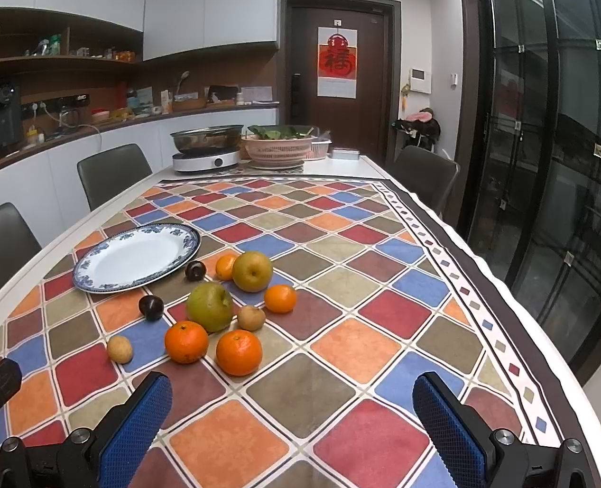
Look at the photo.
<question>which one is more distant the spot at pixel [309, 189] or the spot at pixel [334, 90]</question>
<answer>the spot at pixel [334, 90]</answer>
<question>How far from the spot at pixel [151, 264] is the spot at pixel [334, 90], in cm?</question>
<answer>239.1 cm</answer>
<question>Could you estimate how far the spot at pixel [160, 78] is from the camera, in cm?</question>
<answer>198.0 cm</answer>
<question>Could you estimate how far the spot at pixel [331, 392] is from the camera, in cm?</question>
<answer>21.8 cm</answer>
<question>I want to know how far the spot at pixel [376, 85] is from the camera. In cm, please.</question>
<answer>225.4 cm</answer>
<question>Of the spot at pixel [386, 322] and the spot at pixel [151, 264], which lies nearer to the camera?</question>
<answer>the spot at pixel [386, 322]</answer>
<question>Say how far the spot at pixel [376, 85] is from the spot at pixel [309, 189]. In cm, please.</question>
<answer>208.8 cm</answer>
